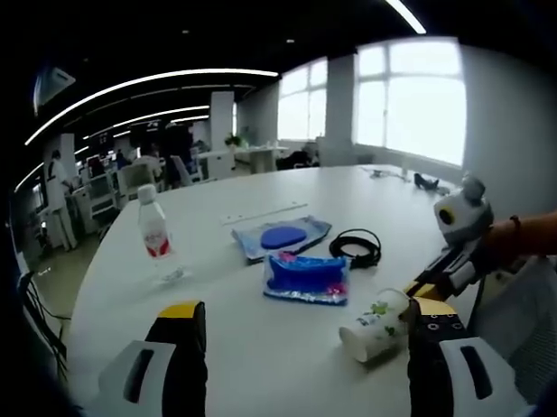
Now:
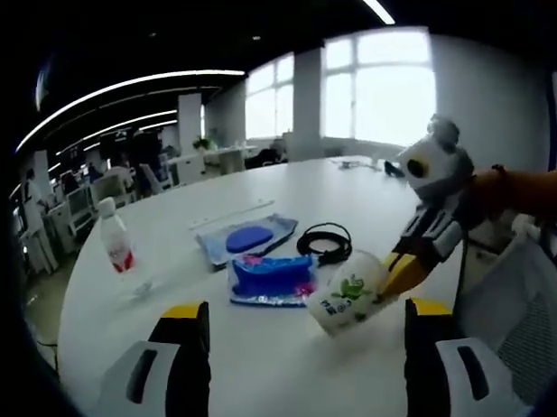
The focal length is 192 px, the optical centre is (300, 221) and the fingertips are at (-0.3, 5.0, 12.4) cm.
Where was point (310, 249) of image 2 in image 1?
[343, 252]
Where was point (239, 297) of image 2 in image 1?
[273, 291]
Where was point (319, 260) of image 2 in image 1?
[351, 263]
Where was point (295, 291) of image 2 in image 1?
[327, 289]
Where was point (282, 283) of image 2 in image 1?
[315, 282]
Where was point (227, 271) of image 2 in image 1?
[264, 265]
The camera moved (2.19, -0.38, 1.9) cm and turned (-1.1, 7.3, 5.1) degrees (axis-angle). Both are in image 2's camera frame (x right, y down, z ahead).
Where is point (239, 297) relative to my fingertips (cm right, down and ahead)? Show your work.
Same point in image 1: (273, 291)
Lens distortion: too large to triangulate
Depth ≈ 25.7 cm
Right of the camera ≈ -9.0 cm
Down from the camera ≈ 11.2 cm
From the fingertips = (right, down, depth) - fingertips = (-9.0, 11.2, 25.7) - (-0.3, 5.0, 12.4) = (-8.7, 6.2, 13.3) cm
Is that point where the fingertips would close? no
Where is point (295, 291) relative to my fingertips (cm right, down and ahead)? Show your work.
Same point in image 1: (327, 289)
Lens distortion: too large to triangulate
Depth ≈ 27.3 cm
Right of the camera ≈ -0.8 cm
Down from the camera ≈ 10.4 cm
From the fingertips = (right, down, depth) - fingertips = (-0.8, 10.4, 27.3) - (-0.3, 5.0, 12.4) = (-0.5, 5.4, 14.9) cm
Is that point where the fingertips would close? no
